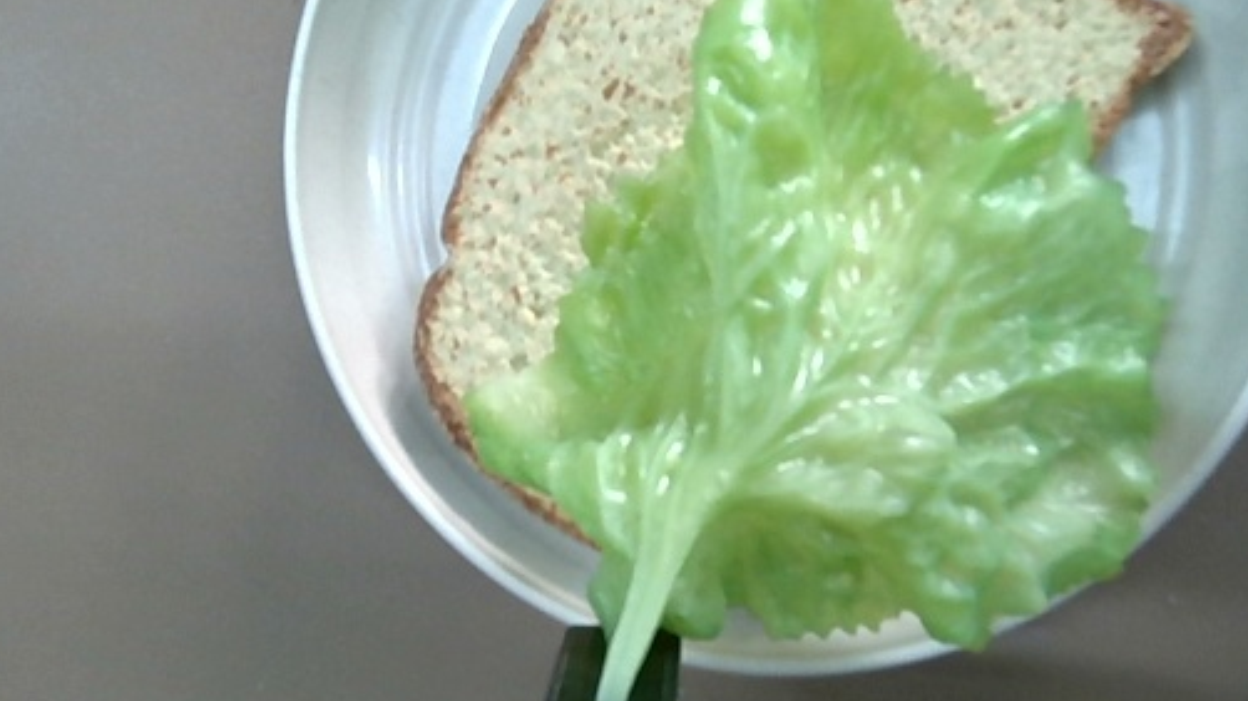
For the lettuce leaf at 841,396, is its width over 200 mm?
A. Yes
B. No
B
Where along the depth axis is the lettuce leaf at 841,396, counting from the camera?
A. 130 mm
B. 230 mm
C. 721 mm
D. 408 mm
A
